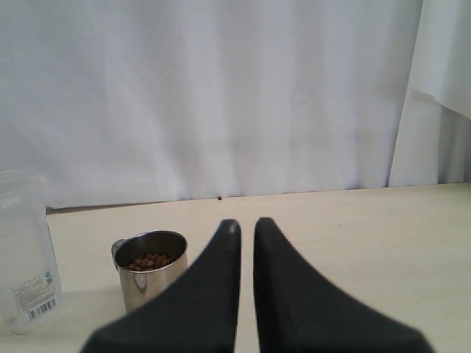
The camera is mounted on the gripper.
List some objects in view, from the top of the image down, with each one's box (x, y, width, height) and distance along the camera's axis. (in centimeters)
- white curtain: [0, 0, 471, 208], 64.9 cm
- clear plastic container: [0, 171, 63, 163], 40.3 cm
- stainless steel cup: [111, 231, 77, 81], 39.1 cm

